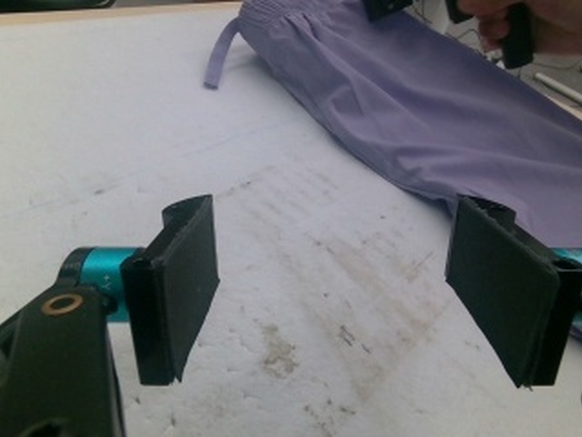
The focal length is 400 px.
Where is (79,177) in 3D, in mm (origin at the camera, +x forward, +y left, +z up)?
(203, 108, 21)

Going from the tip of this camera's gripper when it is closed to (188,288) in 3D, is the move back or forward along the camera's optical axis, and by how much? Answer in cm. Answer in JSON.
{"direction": "back", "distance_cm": 2.7}

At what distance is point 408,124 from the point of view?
28.6 cm

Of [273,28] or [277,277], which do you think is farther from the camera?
[273,28]

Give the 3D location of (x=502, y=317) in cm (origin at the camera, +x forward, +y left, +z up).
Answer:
(8.4, -4.6, -2.1)

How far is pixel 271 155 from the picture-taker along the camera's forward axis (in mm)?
249

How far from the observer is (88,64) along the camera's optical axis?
0.29 metres

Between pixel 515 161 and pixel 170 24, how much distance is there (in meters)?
0.32

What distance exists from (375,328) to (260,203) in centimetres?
8.9

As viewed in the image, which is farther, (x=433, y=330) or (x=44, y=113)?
(x=44, y=113)

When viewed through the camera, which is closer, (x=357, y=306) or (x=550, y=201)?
(x=357, y=306)

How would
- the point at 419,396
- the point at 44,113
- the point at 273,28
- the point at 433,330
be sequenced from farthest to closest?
the point at 273,28, the point at 44,113, the point at 433,330, the point at 419,396

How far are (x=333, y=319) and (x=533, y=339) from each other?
0.10 m

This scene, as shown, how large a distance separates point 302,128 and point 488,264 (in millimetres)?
208

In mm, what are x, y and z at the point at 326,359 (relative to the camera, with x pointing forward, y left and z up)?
(157, -14, -56)

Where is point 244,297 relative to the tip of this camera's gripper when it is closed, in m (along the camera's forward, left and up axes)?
(0.057, 0.032, -0.027)

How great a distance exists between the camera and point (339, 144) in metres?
0.28

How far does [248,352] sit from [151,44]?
0.28 m

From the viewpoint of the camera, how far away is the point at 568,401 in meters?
0.16

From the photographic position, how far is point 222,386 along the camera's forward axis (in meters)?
0.14

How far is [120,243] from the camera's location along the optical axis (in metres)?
0.18

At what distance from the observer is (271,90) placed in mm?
313

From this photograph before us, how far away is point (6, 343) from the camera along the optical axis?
65mm

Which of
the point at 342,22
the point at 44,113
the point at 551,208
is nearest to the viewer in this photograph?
the point at 44,113

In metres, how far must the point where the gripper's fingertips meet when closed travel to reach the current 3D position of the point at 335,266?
0.08

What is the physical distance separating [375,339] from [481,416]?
0.160ft

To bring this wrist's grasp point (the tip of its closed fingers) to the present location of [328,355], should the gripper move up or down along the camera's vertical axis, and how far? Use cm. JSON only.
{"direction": "down", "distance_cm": 4.8}
